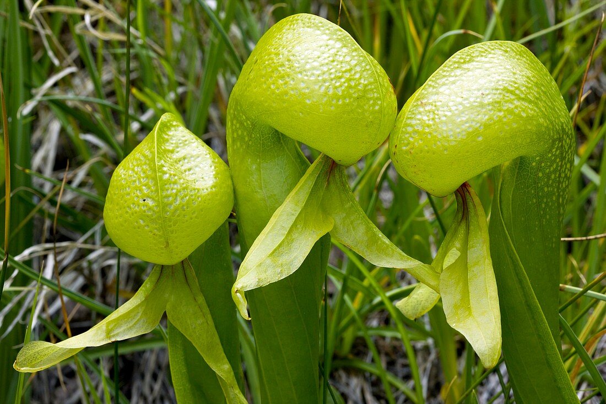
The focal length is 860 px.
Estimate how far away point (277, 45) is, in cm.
30.0
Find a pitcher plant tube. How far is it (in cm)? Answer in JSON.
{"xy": [296, 193], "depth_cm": 30.4}
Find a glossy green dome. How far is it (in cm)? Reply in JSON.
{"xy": [478, 117], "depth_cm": 28.1}
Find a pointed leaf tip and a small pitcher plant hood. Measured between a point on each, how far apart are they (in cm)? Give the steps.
Pointed leaf tip: pixel (470, 279), depth ≈ 30.0 cm
Small pitcher plant hood: pixel (167, 194), depth ≈ 29.7 cm
Difference across the image ≈ 10.9 cm
Depth difference = 30.0 - 29.7 = 0.3 cm
Straight-line distance = sqrt(difference across the image^2 + depth difference^2) = sqrt(10.9^2 + 0.3^2) = 10.9 cm
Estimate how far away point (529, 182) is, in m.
0.31
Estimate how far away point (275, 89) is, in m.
0.29
